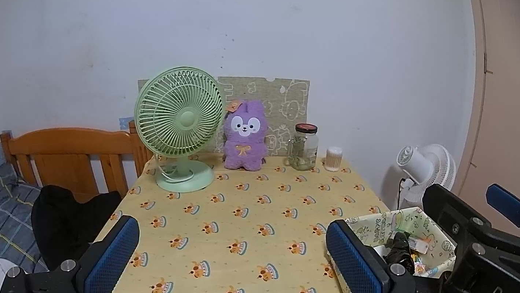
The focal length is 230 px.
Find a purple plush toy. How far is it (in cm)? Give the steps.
Position in the image: (246, 127)
Endpoints: (245, 101), (245, 169)
Apparent size = 169 − 101 = 68 px
Actual size ≈ 21.9 cm
Distance from the camera = focal length × actual size / apparent size = 230 × 21.9 / 68 = 74.1 cm
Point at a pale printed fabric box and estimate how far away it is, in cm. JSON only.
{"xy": [374, 230], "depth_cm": 33.1}
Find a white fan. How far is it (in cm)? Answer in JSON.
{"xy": [423, 165], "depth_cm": 63.2}
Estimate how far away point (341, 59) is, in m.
0.685
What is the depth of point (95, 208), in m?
0.814
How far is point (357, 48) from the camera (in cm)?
66.4
